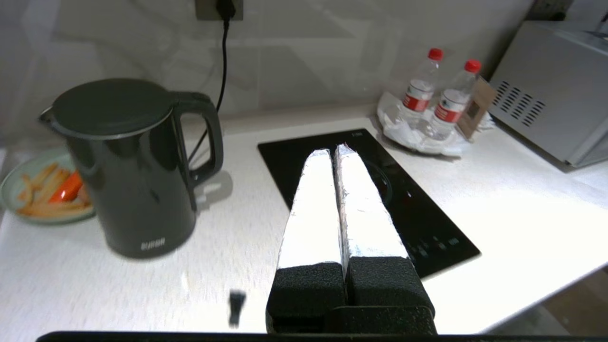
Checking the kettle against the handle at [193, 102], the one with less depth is the kettle.
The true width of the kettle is eight inches.
